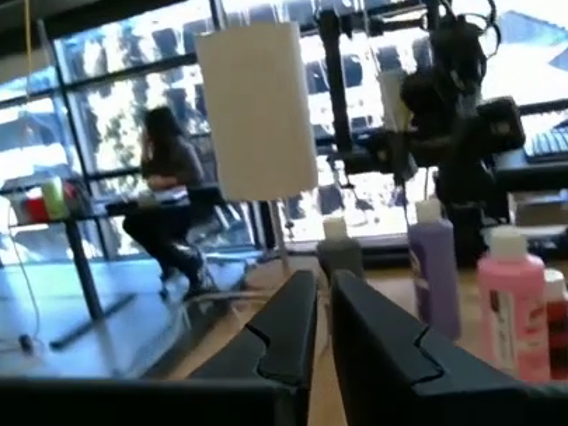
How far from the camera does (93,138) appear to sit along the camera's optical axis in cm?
394.7

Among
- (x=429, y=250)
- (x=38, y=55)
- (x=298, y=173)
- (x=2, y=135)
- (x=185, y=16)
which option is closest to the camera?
(x=429, y=250)

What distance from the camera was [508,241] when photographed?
364 millimetres

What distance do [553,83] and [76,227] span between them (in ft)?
10.923

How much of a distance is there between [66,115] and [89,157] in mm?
407

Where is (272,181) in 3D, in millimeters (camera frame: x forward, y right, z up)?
(668, -17, 46)

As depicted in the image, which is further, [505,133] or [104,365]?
[104,365]

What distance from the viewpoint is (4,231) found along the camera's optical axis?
14.414 feet

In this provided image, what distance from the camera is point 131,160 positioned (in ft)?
12.736

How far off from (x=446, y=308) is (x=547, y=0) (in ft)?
10.820

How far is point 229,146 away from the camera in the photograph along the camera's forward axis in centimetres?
67.1

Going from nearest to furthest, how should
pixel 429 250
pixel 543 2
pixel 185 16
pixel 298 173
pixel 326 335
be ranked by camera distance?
pixel 429 250 → pixel 326 335 → pixel 298 173 → pixel 543 2 → pixel 185 16

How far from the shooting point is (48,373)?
2430 millimetres

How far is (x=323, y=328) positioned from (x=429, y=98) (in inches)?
12.71

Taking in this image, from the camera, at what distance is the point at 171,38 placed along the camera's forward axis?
3.549 m

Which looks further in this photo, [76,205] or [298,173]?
[76,205]

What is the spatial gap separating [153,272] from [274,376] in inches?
157.77

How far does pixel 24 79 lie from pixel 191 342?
418.9 centimetres

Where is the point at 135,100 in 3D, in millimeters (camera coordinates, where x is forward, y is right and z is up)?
(3747, -1239, 939)

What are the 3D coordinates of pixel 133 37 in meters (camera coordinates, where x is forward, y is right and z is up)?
(3.623, -1.212, 1.420)

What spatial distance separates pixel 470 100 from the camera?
22.46 inches

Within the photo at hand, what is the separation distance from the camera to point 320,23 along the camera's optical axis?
1.246 m

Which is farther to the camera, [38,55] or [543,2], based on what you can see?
[38,55]
